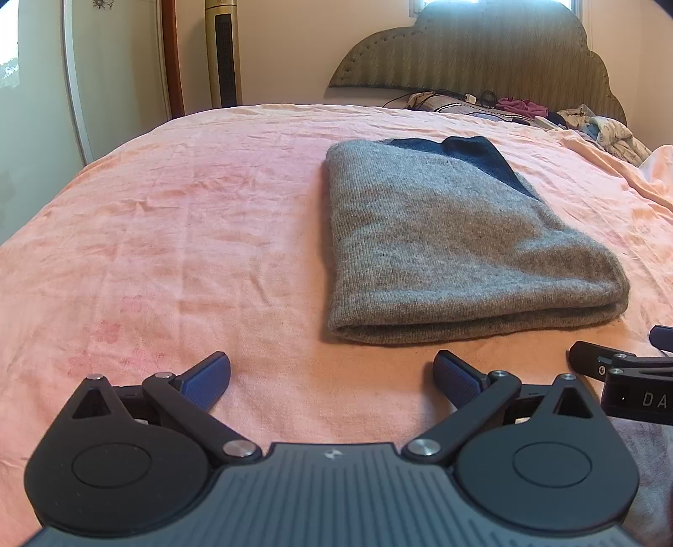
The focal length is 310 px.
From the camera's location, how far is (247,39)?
3.544 feet

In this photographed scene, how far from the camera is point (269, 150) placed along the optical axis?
389 mm

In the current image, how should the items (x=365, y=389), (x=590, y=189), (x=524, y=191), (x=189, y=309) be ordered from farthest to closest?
(x=590, y=189), (x=524, y=191), (x=189, y=309), (x=365, y=389)

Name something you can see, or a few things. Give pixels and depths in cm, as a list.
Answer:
- wrinkled pink bedsheet [168, 236]: 22.7 cm
- grey knitted garment [459, 248]: 18.3 cm
- padded headboard [475, 51]: 111.1 cm

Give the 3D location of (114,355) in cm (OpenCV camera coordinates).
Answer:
(-12.0, 4.2, 14.0)

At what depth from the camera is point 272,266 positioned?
20.1 centimetres

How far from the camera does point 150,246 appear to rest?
216 millimetres

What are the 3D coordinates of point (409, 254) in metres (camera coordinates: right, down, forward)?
(0.042, -0.014, 0.171)

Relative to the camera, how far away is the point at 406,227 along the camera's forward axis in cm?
18.2

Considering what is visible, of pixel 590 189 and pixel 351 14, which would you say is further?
pixel 351 14

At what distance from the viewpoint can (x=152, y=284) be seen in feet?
0.606

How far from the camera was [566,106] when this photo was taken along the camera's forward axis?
124.6cm

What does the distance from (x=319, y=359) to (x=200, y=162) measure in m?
0.326

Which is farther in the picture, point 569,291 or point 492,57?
point 492,57

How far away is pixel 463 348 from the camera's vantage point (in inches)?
5.97

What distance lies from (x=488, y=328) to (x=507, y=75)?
169.2cm

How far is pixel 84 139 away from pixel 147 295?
83.0 cm

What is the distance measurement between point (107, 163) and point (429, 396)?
54.7 cm
